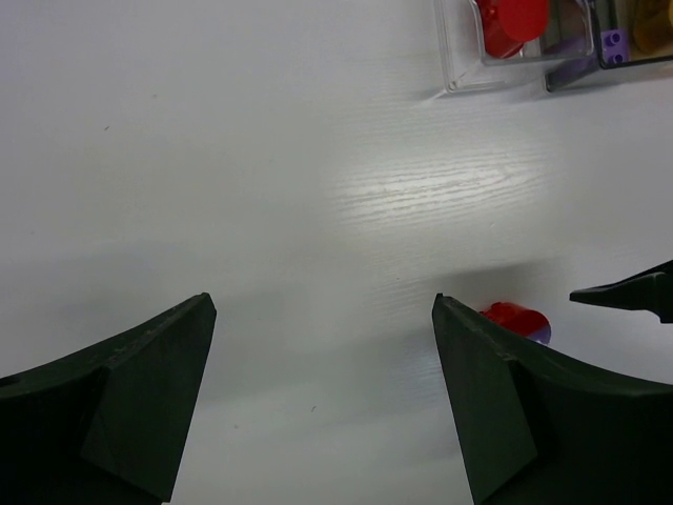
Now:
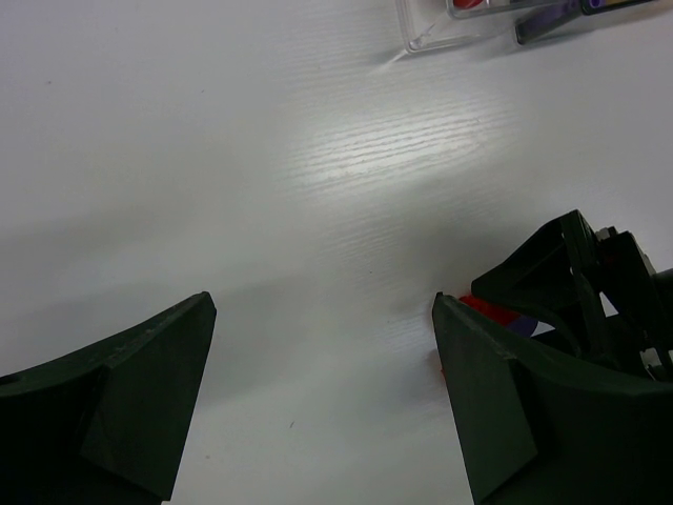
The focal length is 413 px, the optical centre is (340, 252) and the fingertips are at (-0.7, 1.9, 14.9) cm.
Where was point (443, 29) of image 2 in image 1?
[476, 75]
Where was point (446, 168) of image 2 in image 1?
[473, 194]
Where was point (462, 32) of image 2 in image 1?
[494, 77]
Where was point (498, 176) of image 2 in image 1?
[522, 205]
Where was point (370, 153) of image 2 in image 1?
[407, 174]
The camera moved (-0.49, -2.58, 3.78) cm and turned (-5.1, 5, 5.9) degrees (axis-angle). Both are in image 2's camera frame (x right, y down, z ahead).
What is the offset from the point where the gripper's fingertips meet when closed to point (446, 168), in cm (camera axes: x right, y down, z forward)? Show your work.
Same point in image 1: (473, 194)
Lens distortion: small
Without the rotation = (473, 194) rotated by (5.1, -5, -5.9) degrees = (428, 146)
Shift in y = 146 - 168 = -22 px
Pixels from centre = 146 - 252 = -106 px
Depth = (focal length × move down - pixels from centre × move ahead) / shift = (413 × (-2.58) - (-106) × 3.78) / (-22) = (-1065.54 - (-400.68)) / (-22) = -664.86 / (-22) = 30.2 cm
Right of the camera = (x - centre x) × depth / focal length = (446 - 340) × 30.2 / 413 = 7.8 cm
Down from the camera = (y - centre y) × depth / focal length = (168 - 252) × 30.2 / 413 = -6.1 cm
From the fingertips = (right, down, depth) - fingertips = (7.8, -6.1, 30.2) - (-0.7, 1.9, 14.9) = (8.5, -8.0, 15.3) cm
Between the fingers? no
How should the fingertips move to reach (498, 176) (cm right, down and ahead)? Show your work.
Same point in image 1: (522, 205)
Lens distortion: small
Without the rotation = (522, 205) rotated by (5.1, -5, -5.9) degrees = (476, 153)
Shift in y = 153 - 176 = -23 px
Pixels from centre = 153 - 252 = -99 px
Depth = (focal length × move down - pixels from centre × move ahead) / shift = (413 × (-2.58) - (-99) × 3.78) / (-23) = (-1065.54 - (-374.22)) / (-23) = -691.32 / (-23) = 30.1 cm
Right of the camera ≈ 11.6 cm
Down from the camera ≈ -5.7 cm
From the fingertips = (right, down, depth) - fingertips = (11.6, -5.7, 30.1) - (-0.7, 1.9, 14.9) = (12.3, -7.6, 15.2) cm
Between the fingers? no
